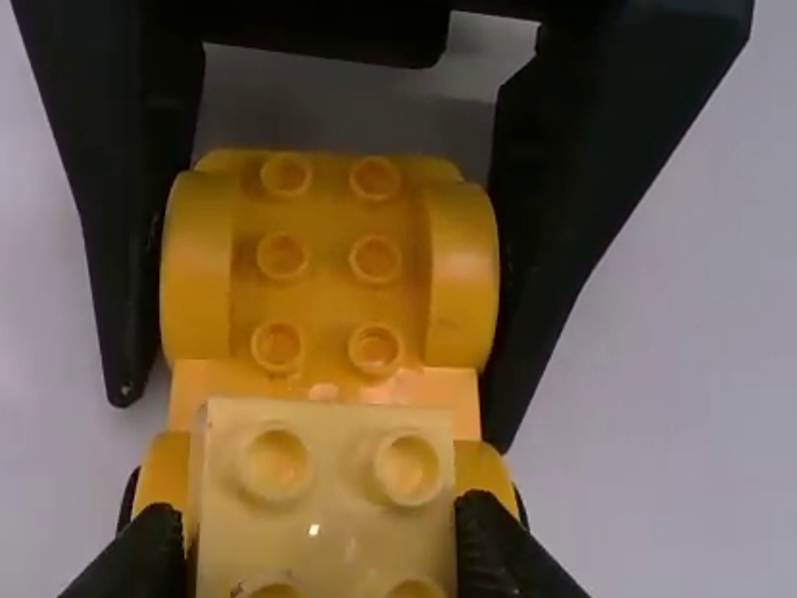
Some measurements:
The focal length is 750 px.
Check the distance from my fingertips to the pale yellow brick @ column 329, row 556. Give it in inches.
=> 0.3 inches
